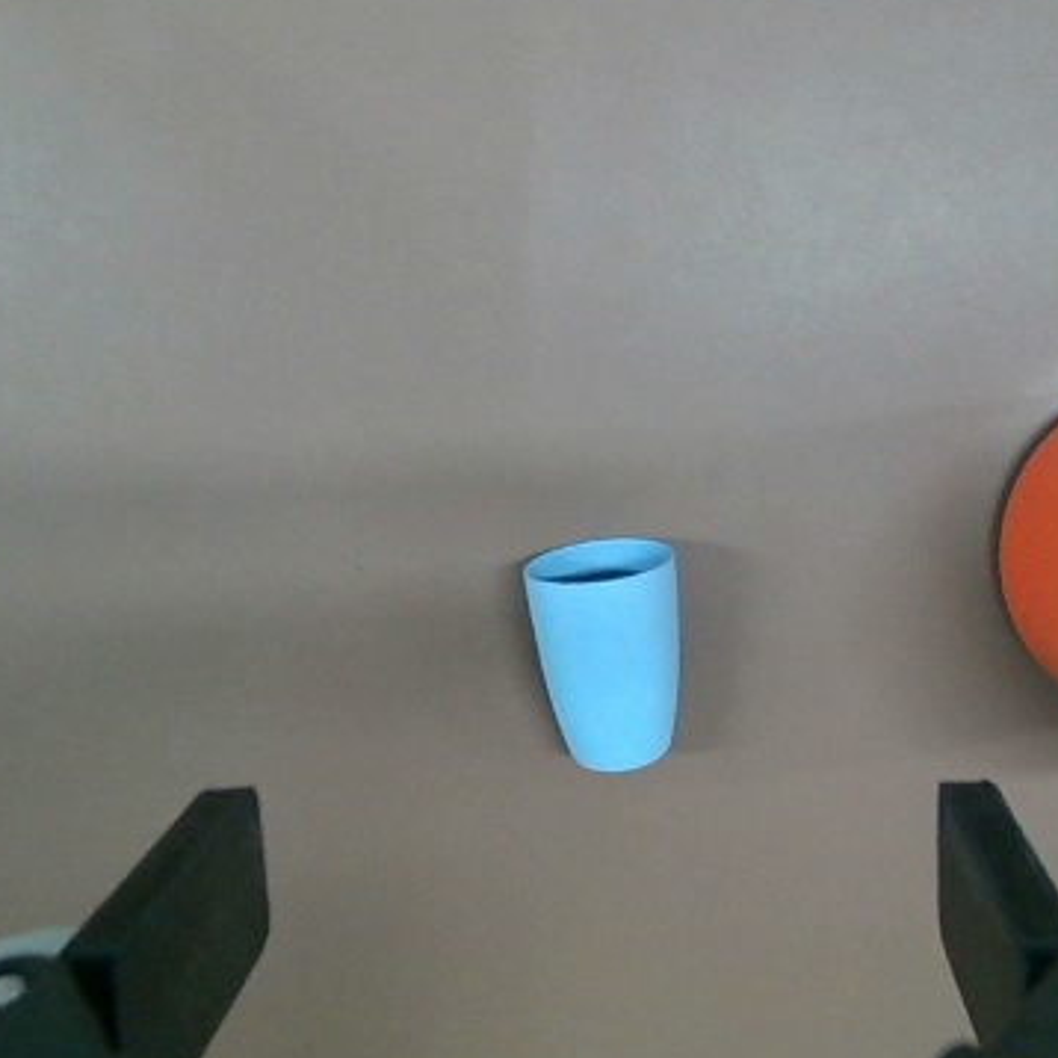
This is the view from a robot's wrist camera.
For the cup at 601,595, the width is seven centimetres.
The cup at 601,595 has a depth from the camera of fifty-seven centimetres.
